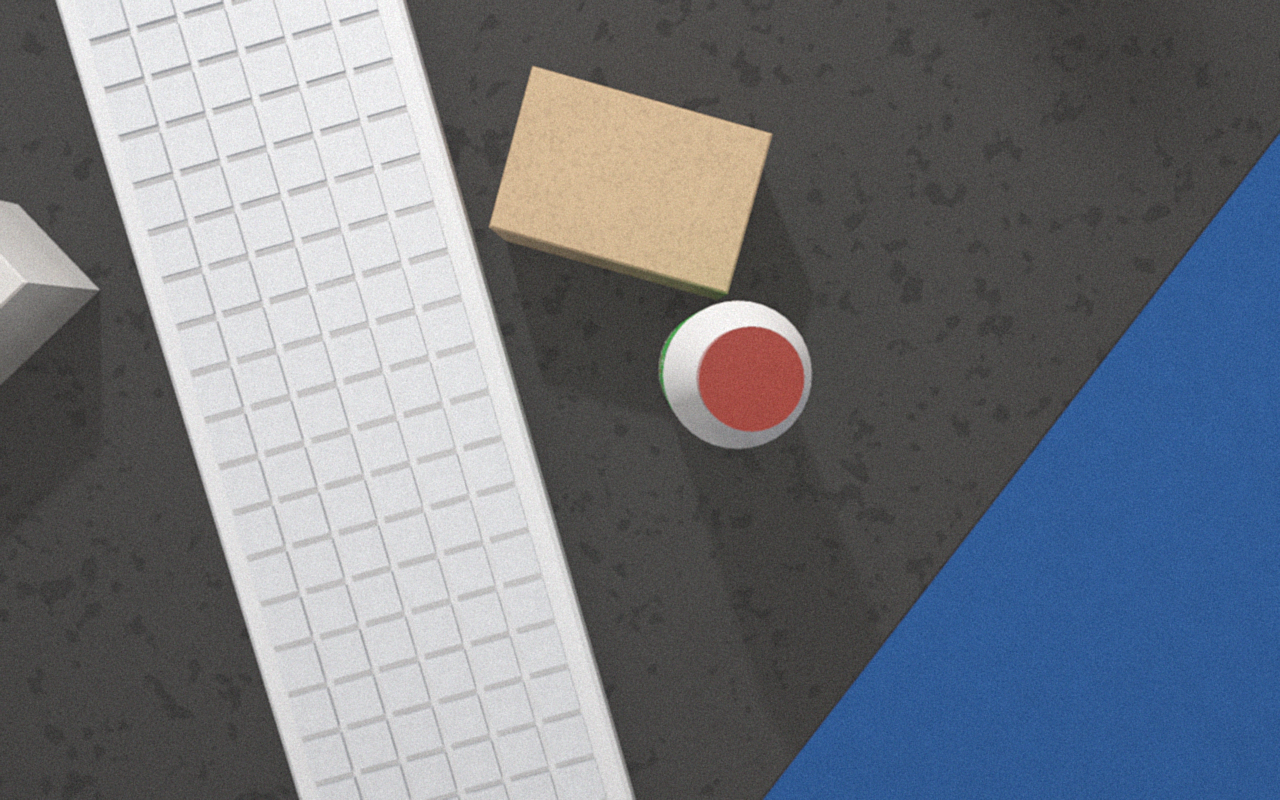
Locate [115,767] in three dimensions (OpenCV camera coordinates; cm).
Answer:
(-21.9, 15.3, 43.0)

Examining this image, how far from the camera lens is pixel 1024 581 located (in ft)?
4.429

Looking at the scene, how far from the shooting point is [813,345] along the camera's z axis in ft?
1.382

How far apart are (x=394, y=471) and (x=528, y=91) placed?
156 millimetres

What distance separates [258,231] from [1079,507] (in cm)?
120.6

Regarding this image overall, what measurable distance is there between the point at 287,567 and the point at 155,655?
7.5 cm

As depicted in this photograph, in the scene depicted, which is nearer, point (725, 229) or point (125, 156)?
point (725, 229)

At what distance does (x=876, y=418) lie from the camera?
16.65 inches

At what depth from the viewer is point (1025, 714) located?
1359 millimetres

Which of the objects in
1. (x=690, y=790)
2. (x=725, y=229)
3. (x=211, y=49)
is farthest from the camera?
(x=690, y=790)

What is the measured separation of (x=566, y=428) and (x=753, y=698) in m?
0.137

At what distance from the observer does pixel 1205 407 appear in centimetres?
133.9

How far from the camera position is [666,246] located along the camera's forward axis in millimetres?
371

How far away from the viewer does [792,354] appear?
291 mm

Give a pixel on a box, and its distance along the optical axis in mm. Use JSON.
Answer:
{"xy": [629, 184], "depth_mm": 370}

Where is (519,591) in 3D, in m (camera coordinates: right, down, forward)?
(-0.048, 0.076, 0.409)

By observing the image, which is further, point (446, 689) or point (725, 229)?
point (446, 689)

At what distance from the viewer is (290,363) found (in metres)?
0.404
